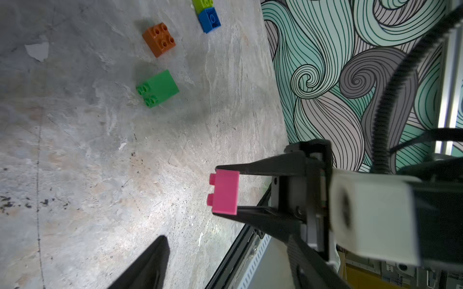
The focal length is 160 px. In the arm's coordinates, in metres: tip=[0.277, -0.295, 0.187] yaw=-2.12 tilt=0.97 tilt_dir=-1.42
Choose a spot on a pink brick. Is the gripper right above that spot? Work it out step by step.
Pink brick: pixel (224, 191)
Going straight down, the gripper lands at: (127, 197)
Error right in the image ≈ 0.028 m
Error up in the image ≈ 0.019 m
Image right, in the arm's axes = (cos(yaw), sin(yaw)) = (cos(-2.12), sin(-2.12)) = (-0.522, -0.853)
Image up, in the arm's axes = (-sin(yaw), cos(yaw)) = (0.853, -0.522)
Move = error right × image right + error up × image up = 0.028 × (-0.522, -0.853) + 0.019 × (0.853, -0.522) = (0.002, -0.034) m
Target = tip + move = (0.277, -0.295) + (0.002, -0.034) = (0.279, -0.329) m
Distance to move = √(0.002² + (-0.034)²) = 0.034 m
Lined up (within 0.02 m)? 0.034 ≥ 0.02, so no
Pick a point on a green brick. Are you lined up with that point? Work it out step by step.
Green brick: pixel (158, 89)
Going straight down, the gripper lands at: (127, 197)
Error right in the image ≈ 0.022 m
Error up in the image ≈ 0.138 m
Image right, in the arm's axes = (cos(yaw), sin(yaw)) = (cos(-2.12), sin(-2.12)) = (-0.522, -0.853)
Image up, in the arm's axes = (-sin(yaw), cos(yaw)) = (0.853, -0.522)
Move = error right × image right + error up × image up = 0.022 × (-0.522, -0.853) + 0.138 × (0.853, -0.522) = (0.106, -0.091) m
Target = tip + move = (0.277, -0.295) + (0.106, -0.091) = (0.383, -0.386) m
Distance to move = √(0.106² + (-0.091)²) = 0.140 m
Lined up (within 0.02 m)? 0.140 ≥ 0.02, so no
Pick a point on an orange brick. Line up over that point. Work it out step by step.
Orange brick: pixel (159, 38)
Going straight down, the gripper lands at: (127, 197)
Error right in the image ≈ 0.027 m
Error up in the image ≈ 0.216 m
Image right, in the arm's axes = (cos(yaw), sin(yaw)) = (cos(-2.12), sin(-2.12)) = (-0.522, -0.853)
Image up, in the arm's axes = (-sin(yaw), cos(yaw)) = (0.853, -0.522)
Move = error right × image right + error up × image up = 0.027 × (-0.522, -0.853) + 0.216 × (0.853, -0.522) = (0.170, -0.136) m
Target = tip + move = (0.277, -0.295) + (0.170, -0.136) = (0.447, -0.431) m
Distance to move = √(0.170² + (-0.136)²) = 0.218 m
Lined up already (within 0.02 m)? 0.218 ≥ 0.02, so no
